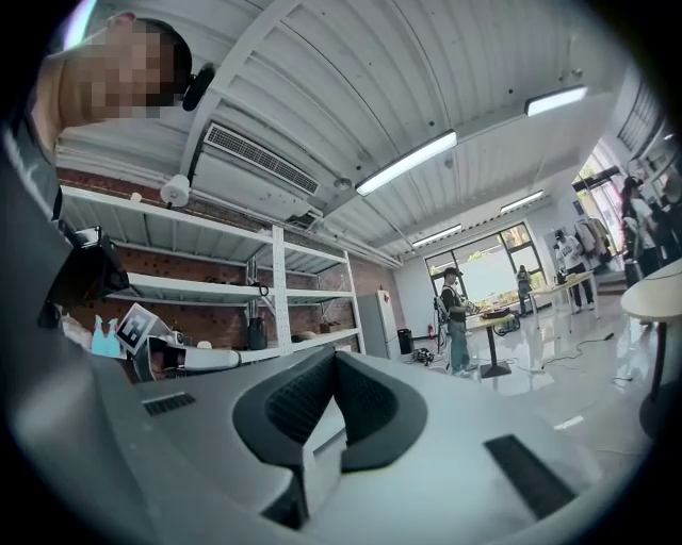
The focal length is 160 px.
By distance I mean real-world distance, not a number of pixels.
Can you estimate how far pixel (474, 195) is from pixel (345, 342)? 3.76 m
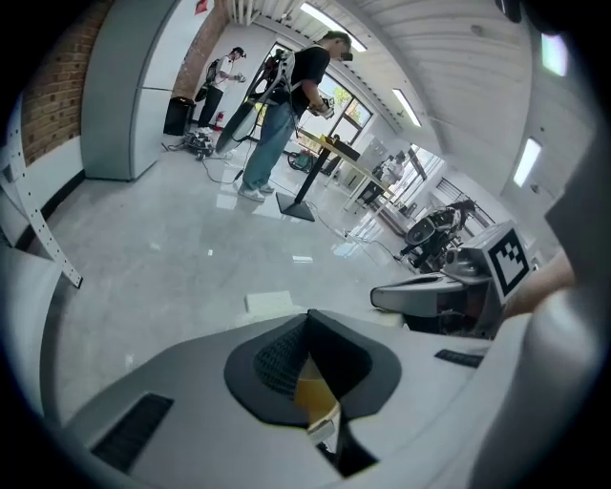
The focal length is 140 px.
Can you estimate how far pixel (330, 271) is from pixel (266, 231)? 0.57 m
